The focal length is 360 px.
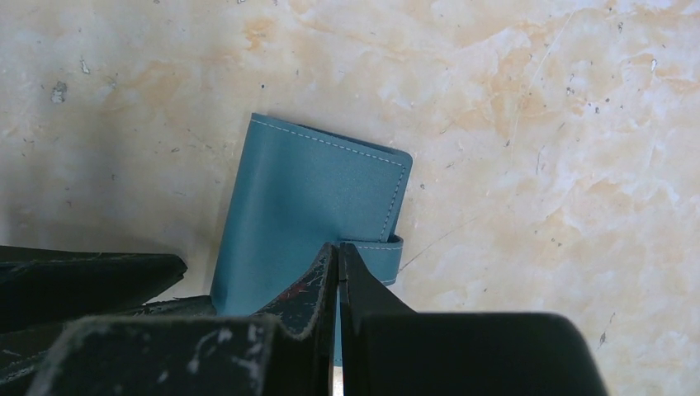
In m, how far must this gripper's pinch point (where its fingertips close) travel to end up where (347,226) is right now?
0.01

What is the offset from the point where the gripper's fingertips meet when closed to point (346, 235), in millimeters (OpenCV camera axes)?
(2, -5, 11)

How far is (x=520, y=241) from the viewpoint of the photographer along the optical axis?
0.648 feet

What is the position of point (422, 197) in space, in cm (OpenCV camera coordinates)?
(3.7, -0.1, 18.2)

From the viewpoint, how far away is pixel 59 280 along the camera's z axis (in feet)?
0.41

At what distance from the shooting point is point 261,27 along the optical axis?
0.505 ft

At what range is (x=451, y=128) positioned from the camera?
17.8cm

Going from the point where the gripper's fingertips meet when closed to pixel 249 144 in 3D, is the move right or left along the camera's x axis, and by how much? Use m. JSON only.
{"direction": "left", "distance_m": 0.039}

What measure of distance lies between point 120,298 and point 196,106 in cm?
8.7

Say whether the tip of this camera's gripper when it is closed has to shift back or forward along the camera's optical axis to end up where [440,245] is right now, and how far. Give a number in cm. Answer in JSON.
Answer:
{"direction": "forward", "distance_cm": 4.1}

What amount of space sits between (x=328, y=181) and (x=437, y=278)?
0.279 feet

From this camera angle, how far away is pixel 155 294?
15.9cm

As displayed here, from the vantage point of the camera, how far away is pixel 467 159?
7.18 inches

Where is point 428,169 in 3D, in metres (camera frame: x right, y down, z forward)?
(0.039, -0.015, 0.180)

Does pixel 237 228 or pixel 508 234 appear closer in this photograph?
pixel 237 228

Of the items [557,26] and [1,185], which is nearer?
[1,185]

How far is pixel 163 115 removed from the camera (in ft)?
0.51

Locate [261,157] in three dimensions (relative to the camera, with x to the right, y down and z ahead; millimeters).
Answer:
(-37, -18, 150)

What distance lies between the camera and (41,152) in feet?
0.49

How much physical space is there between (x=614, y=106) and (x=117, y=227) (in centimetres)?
25.8

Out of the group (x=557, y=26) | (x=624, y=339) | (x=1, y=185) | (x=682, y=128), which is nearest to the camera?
(x=1, y=185)

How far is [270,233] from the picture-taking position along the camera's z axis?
155mm

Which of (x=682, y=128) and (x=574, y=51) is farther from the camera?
(x=682, y=128)

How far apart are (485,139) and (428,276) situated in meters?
0.08

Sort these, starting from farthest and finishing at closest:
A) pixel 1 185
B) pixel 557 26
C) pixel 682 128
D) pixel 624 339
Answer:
pixel 624 339, pixel 682 128, pixel 557 26, pixel 1 185

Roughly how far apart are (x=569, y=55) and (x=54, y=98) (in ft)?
0.79

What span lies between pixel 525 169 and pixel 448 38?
7.9 centimetres
